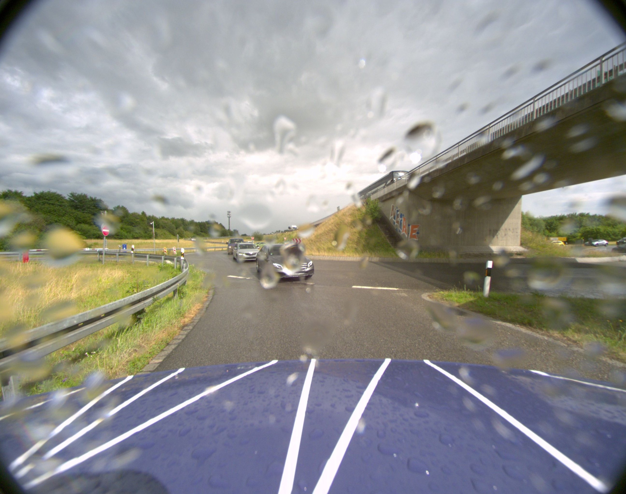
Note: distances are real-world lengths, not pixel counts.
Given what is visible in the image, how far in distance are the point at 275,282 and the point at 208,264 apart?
9197 mm

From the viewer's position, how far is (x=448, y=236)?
20565 millimetres

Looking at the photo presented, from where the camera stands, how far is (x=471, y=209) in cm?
2058

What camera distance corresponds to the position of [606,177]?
1354 cm

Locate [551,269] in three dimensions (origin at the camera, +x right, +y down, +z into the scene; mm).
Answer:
(12550, 1060, 11607)

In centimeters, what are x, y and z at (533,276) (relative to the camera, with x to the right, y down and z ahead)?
(989, 122, 991)

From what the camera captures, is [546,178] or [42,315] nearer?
[42,315]

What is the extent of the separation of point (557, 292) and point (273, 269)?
9775 mm

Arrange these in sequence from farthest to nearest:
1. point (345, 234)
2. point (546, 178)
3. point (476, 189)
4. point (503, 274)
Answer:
point (345, 234) > point (476, 189) > point (546, 178) > point (503, 274)

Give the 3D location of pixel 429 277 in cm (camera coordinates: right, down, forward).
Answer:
(510, 125, 976)

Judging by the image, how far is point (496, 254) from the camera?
1993 centimetres

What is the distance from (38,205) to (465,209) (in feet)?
378

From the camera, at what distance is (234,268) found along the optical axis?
542 inches

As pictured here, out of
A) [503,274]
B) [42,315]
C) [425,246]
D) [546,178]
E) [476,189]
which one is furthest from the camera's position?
[425,246]

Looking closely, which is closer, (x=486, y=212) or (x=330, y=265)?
(x=330, y=265)

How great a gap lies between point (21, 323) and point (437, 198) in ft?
75.0

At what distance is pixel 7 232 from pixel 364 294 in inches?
1943

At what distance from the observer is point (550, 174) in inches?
486

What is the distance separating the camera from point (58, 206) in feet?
248

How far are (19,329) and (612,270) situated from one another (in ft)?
75.2

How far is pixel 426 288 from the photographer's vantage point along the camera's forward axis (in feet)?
25.9

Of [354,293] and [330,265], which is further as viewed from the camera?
[330,265]

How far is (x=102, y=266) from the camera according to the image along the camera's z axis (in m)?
15.1
